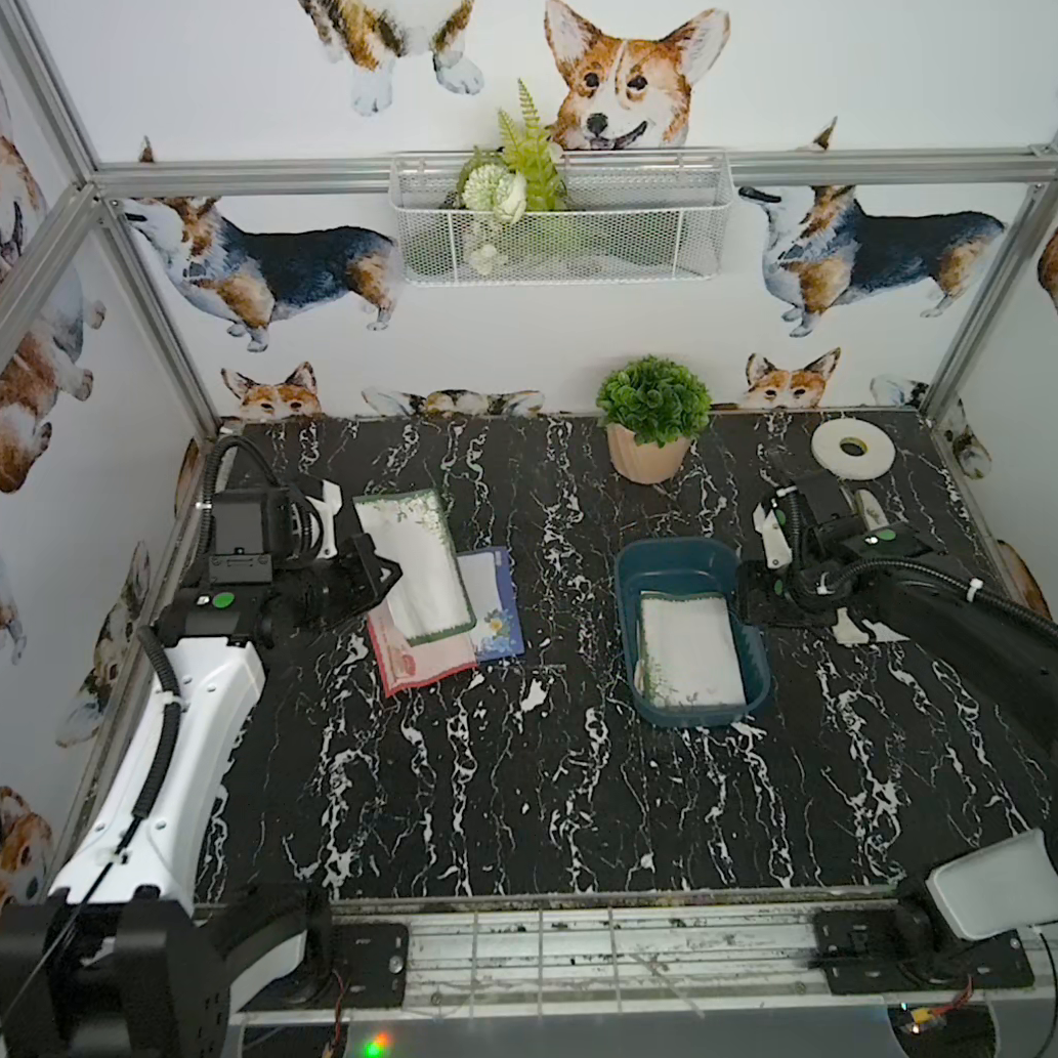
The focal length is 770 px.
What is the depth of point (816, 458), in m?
1.182
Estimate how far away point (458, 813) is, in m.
0.848
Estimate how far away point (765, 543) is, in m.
0.820
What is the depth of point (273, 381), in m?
1.219
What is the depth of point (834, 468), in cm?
116.6
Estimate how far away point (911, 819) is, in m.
0.843
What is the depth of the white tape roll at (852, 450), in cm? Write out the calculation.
Actual size ≈ 13.3 cm
Edge pixels: (809, 450), (894, 450)
Size in the image = 894 − 809 = 85 px
Depth = focal length × actual size ÷ size in the image = 770 × 13.3 ÷ 85 = 120.5 cm
